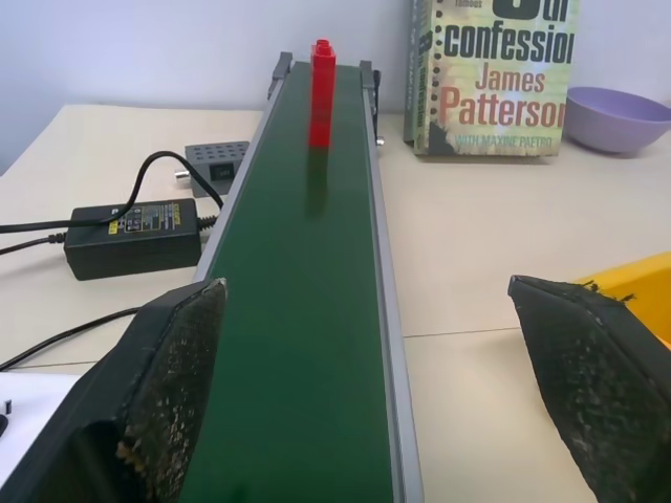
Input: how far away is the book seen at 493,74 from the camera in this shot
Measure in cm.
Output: 45 centimetres
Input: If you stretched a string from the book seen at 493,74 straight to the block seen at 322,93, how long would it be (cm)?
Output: 26 centimetres
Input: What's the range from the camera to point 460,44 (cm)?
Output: 44 centimetres
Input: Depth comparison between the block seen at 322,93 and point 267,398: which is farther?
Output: the block seen at 322,93
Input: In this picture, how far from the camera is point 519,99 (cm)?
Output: 46 centimetres
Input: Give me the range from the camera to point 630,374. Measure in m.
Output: 0.06 metres
